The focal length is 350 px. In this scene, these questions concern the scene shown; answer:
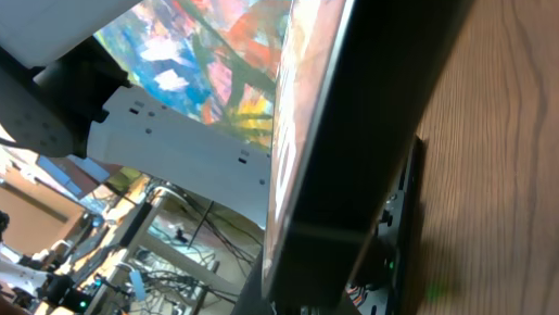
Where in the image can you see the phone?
(371,78)

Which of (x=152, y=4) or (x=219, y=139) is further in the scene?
(x=152, y=4)

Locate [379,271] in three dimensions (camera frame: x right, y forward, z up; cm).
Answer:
(10.9, 39.0, -12.4)

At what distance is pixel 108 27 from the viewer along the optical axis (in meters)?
1.142

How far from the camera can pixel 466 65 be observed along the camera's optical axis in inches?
21.52

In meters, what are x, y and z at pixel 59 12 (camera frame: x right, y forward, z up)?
(-0.138, 0.215, 0.091)

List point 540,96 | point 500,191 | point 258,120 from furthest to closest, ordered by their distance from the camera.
1. point 258,120
2. point 540,96
3. point 500,191

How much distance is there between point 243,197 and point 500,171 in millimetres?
292

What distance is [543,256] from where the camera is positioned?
31.5cm

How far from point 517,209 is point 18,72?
1.488 ft

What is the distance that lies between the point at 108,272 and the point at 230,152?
118.6 centimetres

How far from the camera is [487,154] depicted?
42.1cm

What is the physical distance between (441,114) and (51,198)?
3.889 m

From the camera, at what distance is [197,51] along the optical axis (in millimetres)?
1090

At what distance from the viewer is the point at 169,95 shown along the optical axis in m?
1.333

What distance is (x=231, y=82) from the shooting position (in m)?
1.147

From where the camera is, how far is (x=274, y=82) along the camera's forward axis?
1075 mm

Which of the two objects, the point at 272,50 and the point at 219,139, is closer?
the point at 219,139
